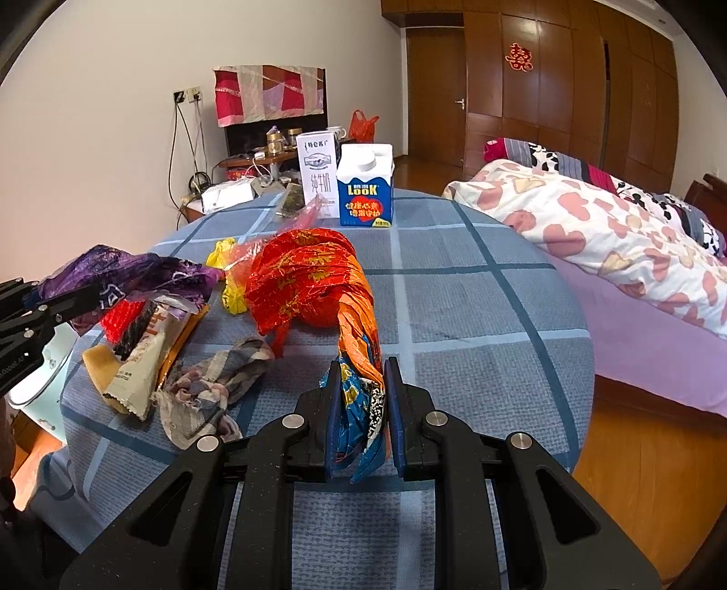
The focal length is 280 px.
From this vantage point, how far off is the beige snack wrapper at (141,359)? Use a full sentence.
The estimated depth of the beige snack wrapper at (141,359) from the camera is 16.0 centimeters.

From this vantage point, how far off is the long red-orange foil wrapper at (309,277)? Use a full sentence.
The estimated depth of the long red-orange foil wrapper at (309,277) from the camera is 14.3 centimeters.

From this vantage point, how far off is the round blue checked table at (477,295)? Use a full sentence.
The estimated depth of the round blue checked table at (477,295) from the camera is 24.4 centimeters.

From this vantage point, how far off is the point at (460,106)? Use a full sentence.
The estimated depth of the point at (460,106) from the camera is 283.1 centimeters.

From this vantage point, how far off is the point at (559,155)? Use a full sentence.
The estimated depth of the point at (559,155) from the camera is 110.8 centimeters.

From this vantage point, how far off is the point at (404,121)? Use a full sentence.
The estimated depth of the point at (404,121) from the camera is 339.9 centimeters.

